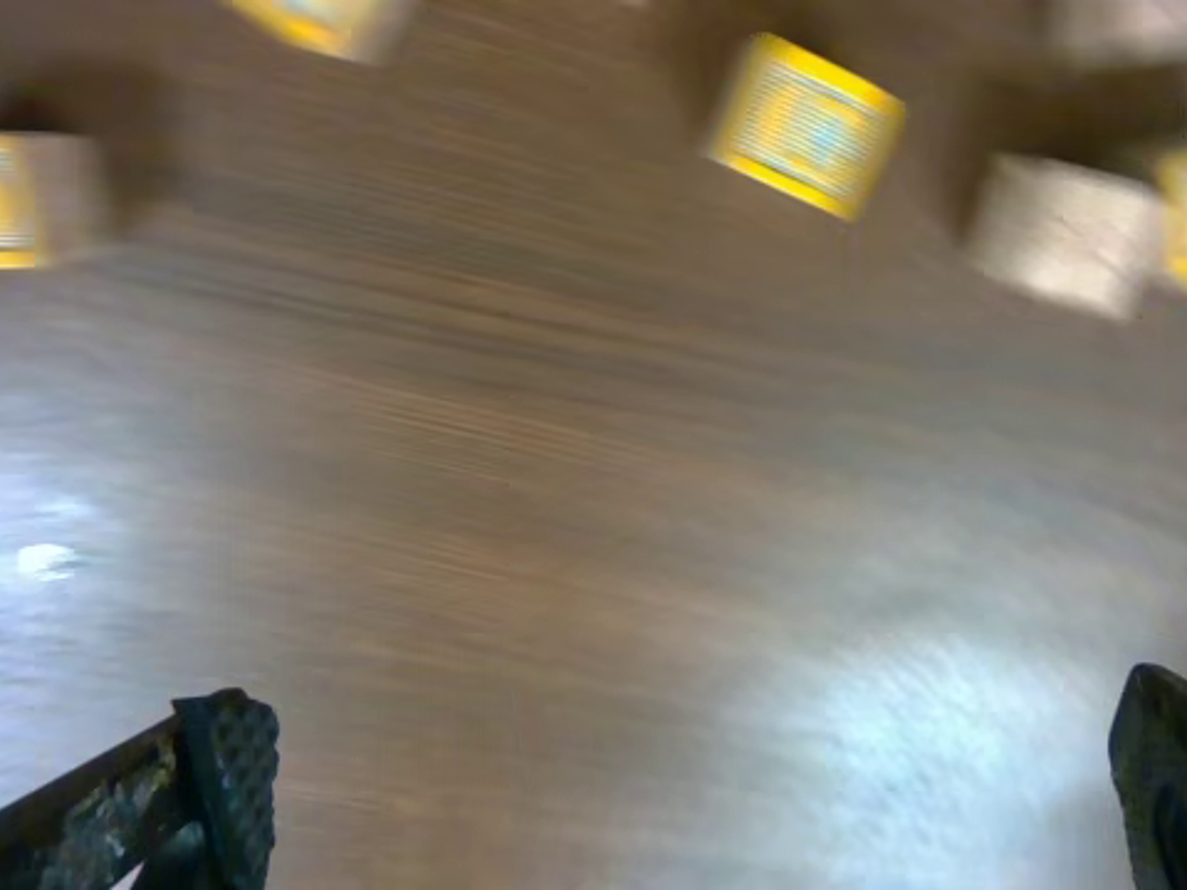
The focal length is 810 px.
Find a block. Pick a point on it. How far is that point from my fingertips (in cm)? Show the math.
Where the fingertips would meet: at (660, 731), depth ≈ 9.5 cm
Block: at (807, 122), depth ≈ 18.8 cm
Ahead = object depth - fingertip depth = 18.8 - 9.5 = 9.3 cm
Right of the fingertips ≈ 3.4 cm
Down from the fingertips ≈ -11.0 cm
Distance = √(ahead² + right² + down²) = √(9.3² + 3.4² + (-11.0)²) = 14.8 cm
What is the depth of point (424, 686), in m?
0.276
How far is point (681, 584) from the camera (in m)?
0.267
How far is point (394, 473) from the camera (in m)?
0.246
